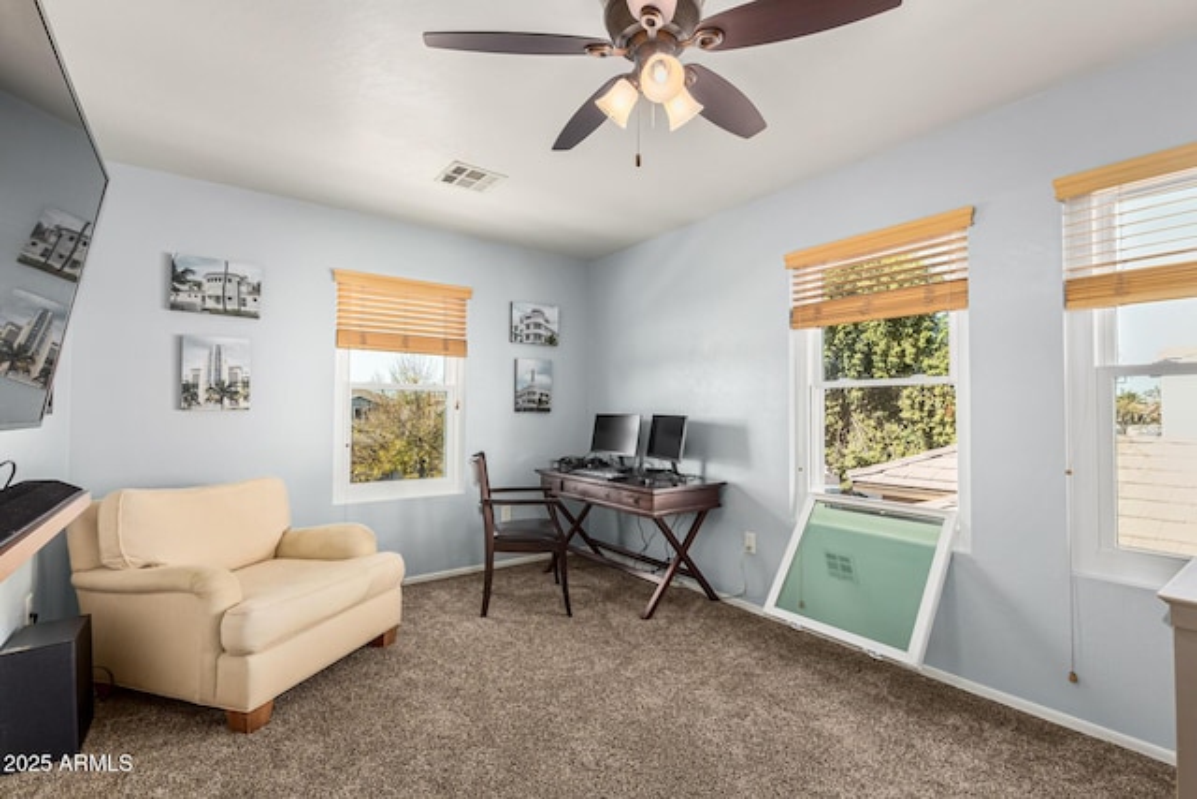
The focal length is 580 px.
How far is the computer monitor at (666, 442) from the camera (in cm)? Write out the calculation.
Edges: (681, 415), (672, 470)
Physical span ≈ 37.1 cm
Apparent span = √((681 − 672)² + (470 − 415)²) = 56 px
Distance = focal length × physical span ÷ apparent span = 580 × 37.1 ÷ 56 = 384.2 cm
